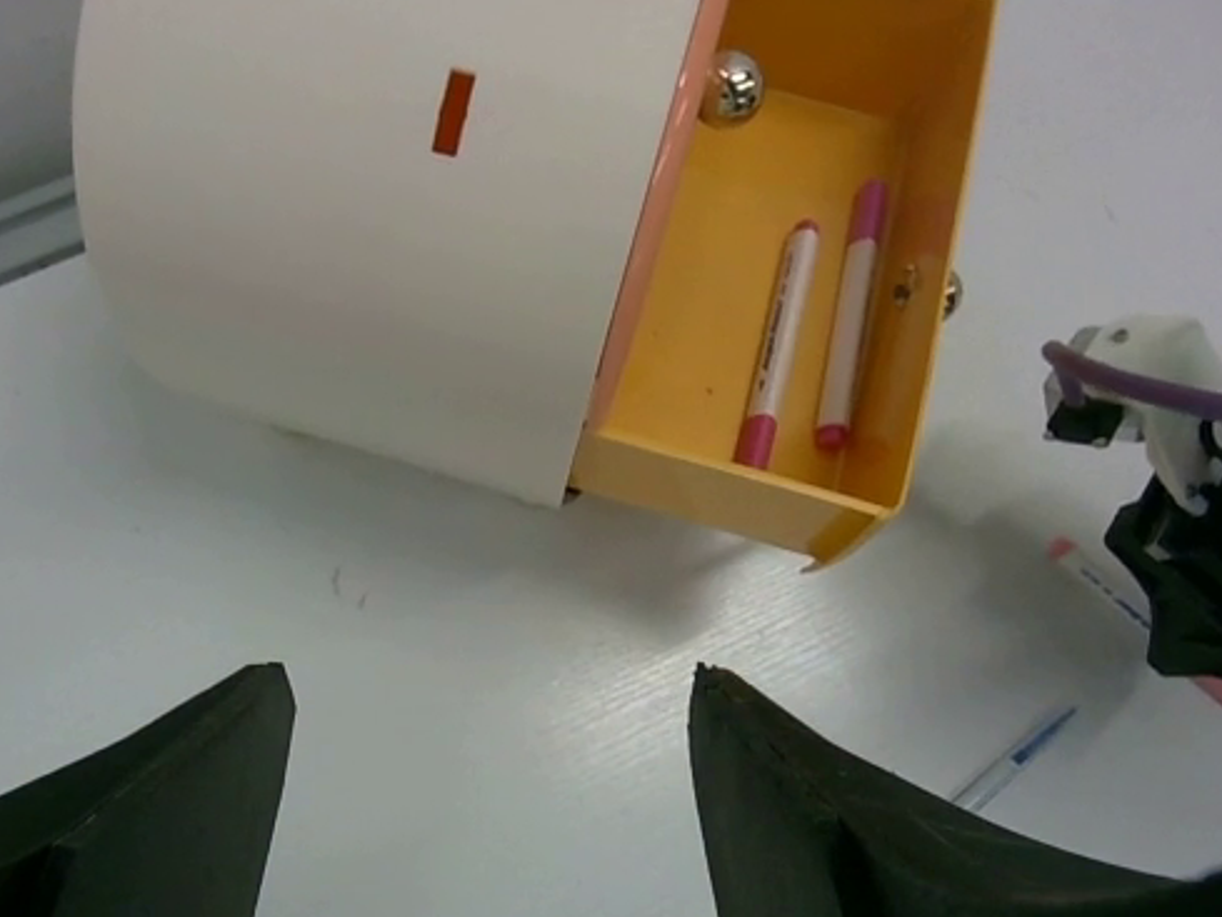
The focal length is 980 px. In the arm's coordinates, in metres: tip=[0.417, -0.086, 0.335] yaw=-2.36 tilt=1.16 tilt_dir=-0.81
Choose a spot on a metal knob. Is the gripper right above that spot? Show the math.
Metal knob: pixel (733, 88)
Spot straight below the gripper: (485, 802)
Error right in the picture ≈ 0.077 m
Error up in the picture ≈ 0.200 m
Picture right, in the arm's axes = (cos(yaw), sin(yaw)) = (cos(-2.36), sin(-2.36)) = (-0.710, -0.704)
Picture up, in the arm's axes = (-sin(yaw), cos(yaw)) = (0.704, -0.710)
Move = error right · picture right + error up · picture up = 0.077 · (-0.710, -0.704) + 0.200 · (0.704, -0.710) = (0.086, -0.196) m
Goal = tip + move = (0.417, -0.086) + (0.086, -0.196) = (0.503, -0.282) m
Distance to move = √(0.086² + (-0.196)²) = 0.214 m
Lined up (within 0.02 m)? 0.214 ≥ 0.02, so no
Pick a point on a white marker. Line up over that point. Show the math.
White marker: pixel (833, 421)
Spot straight below the gripper: (485, 802)
Error right in the picture ≈ 0.138 m
Error up in the picture ≈ 0.139 m
Picture right, in the arm's axes = (cos(yaw), sin(yaw)) = (cos(-2.36), sin(-2.36)) = (-0.710, -0.704)
Picture up, in the arm's axes = (-sin(yaw), cos(yaw)) = (0.704, -0.710)
Move = error right · picture right + error up · picture up = 0.138 · (-0.710, -0.704) + 0.139 · (0.704, -0.710) = (0.000, -0.196) m
Goal = tip + move = (0.417, -0.086) + (0.000, -0.196) = (0.417, -0.282) m
Distance to move = √(0.000² + (-0.196)²) = 0.196 m
Lined up before moving (within 0.02 m)? 0.196 ≥ 0.02, so no
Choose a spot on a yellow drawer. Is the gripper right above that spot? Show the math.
Yellow drawer: pixel (868, 51)
Spot straight below the gripper: (485, 802)
Error right in the picture ≈ 0.158 m
Error up in the picture ≈ 0.290 m
Picture right, in the arm's axes = (cos(yaw), sin(yaw)) = (cos(-2.36), sin(-2.36)) = (-0.710, -0.704)
Picture up, in the arm's axes = (-sin(yaw), cos(yaw)) = (0.704, -0.710)
Move = error right · picture right + error up · picture up = 0.158 · (-0.710, -0.704) + 0.290 · (0.704, -0.710) = (0.092, -0.317) m
Goal = tip + move = (0.417, -0.086) + (0.092, -0.317) = (0.509, -0.403) m
Distance to move = √(0.092² + (-0.317)²) = 0.330 m
Lined up (within 0.02 m)? 0.330 ≥ 0.02, so no
